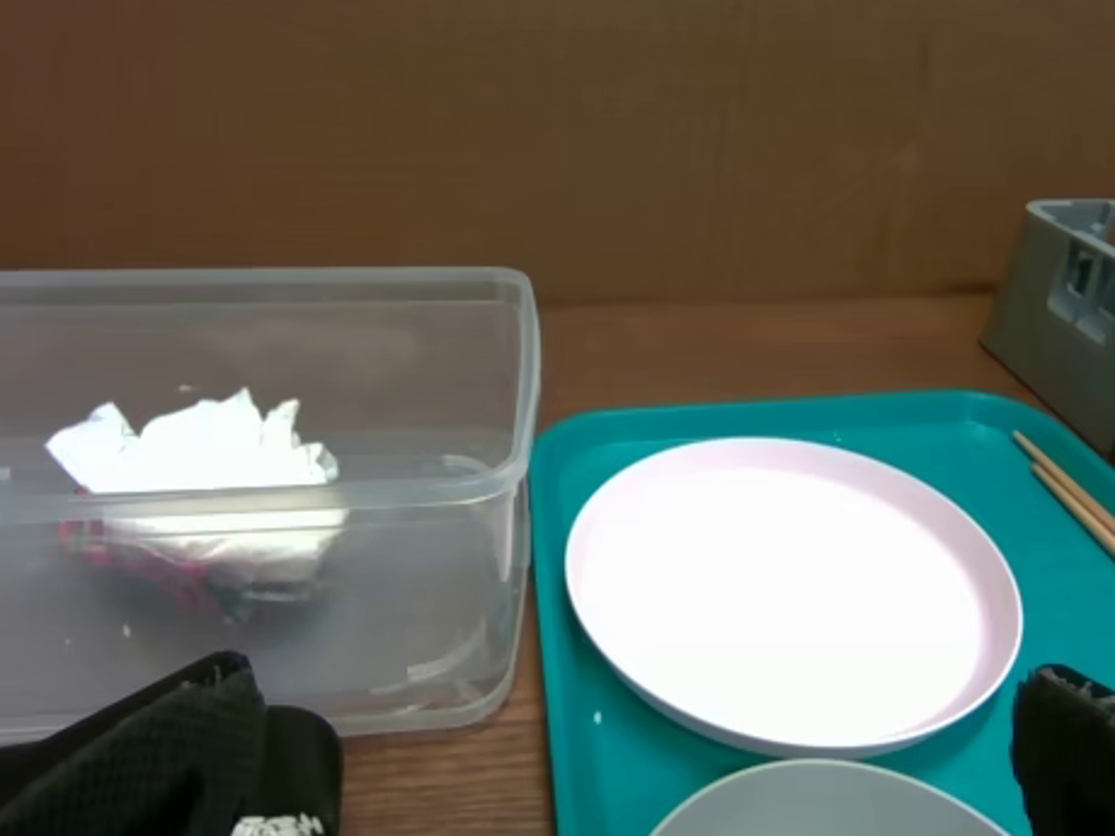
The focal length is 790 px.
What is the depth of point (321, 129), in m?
0.527
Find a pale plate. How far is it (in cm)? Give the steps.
Pixel: (798, 602)
Opposite edges: (569, 590), (1020, 605)
Span in pixels = √((1020 − 569)² + (605 − 590)²) = 451 px
Real span ≈ 18.1 cm
Distance from the camera = focal length × real span ÷ span in pixels = 790 × 18.1 ÷ 451 = 31.7 cm
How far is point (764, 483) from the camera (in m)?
0.401
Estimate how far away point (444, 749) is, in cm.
27.3
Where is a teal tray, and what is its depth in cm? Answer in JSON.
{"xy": [631, 759], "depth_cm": 27.2}
